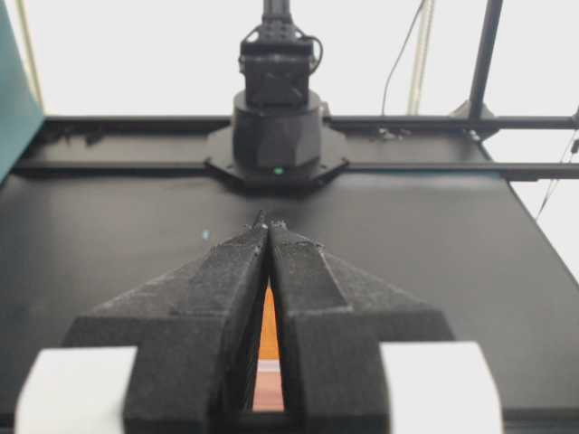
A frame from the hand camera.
**Question:** the depth at the spot at (187, 128)?
**Answer:** 33.5 in

**Question:** what is distance of the spot at (525, 122) to the camera
**Answer:** 34.4 in

**Question:** Find the distance between the spot at (200, 122) and the camera.
**Answer:** 33.5 in

**Question:** Distance between the spot at (200, 122) and the spot at (525, 122) please
**Answer:** 19.4 in

